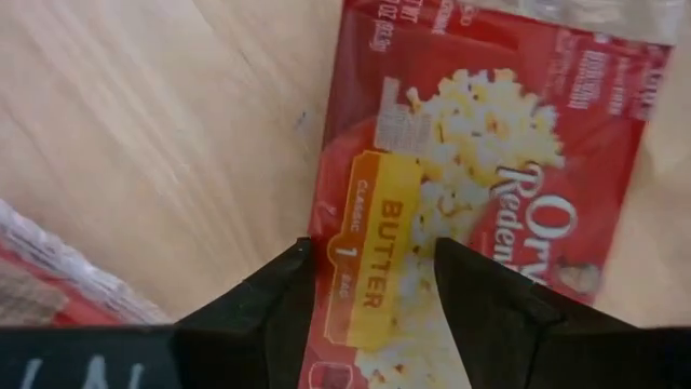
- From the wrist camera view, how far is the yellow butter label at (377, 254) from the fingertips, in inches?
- 0.2 inches
